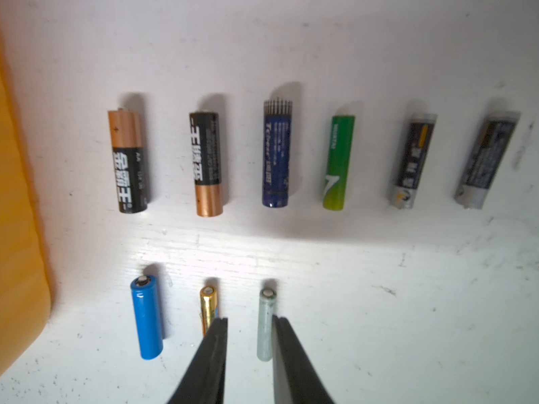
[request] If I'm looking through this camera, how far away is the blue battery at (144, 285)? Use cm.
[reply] 13 cm
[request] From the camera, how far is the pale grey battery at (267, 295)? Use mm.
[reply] 132 mm
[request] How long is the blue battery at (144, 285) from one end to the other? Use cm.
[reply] 5 cm
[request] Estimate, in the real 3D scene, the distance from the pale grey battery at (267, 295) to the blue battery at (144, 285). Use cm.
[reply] 7 cm
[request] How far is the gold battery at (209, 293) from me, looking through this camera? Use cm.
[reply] 13 cm
